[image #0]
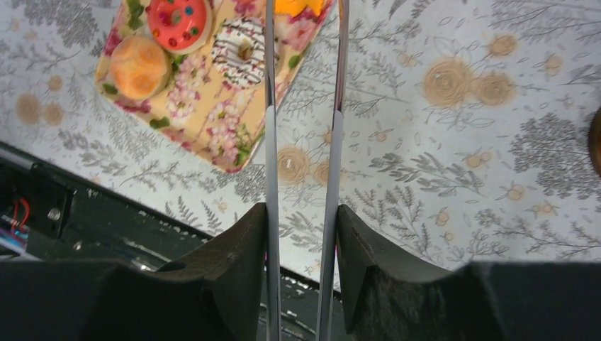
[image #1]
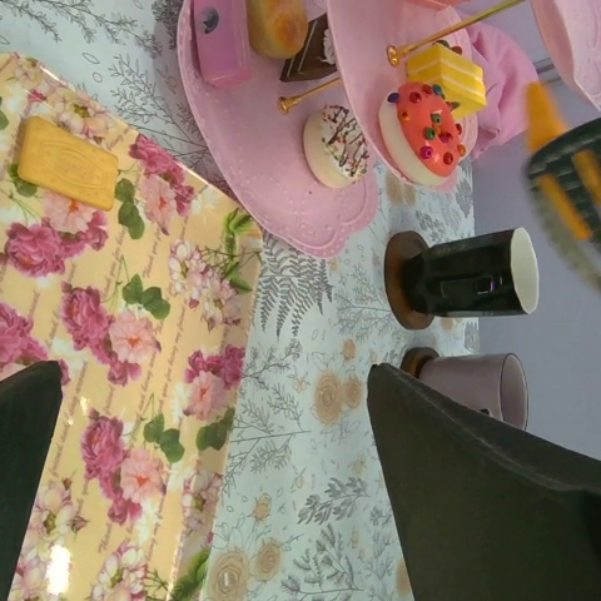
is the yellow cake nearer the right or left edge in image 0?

left

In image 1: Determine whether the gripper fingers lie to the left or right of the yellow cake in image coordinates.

left

